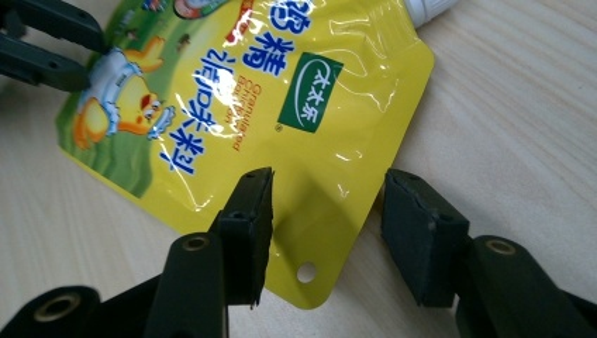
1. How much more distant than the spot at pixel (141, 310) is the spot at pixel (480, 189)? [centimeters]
4.4
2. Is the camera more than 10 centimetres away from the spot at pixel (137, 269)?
yes
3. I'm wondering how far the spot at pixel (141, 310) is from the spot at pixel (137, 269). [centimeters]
10.0
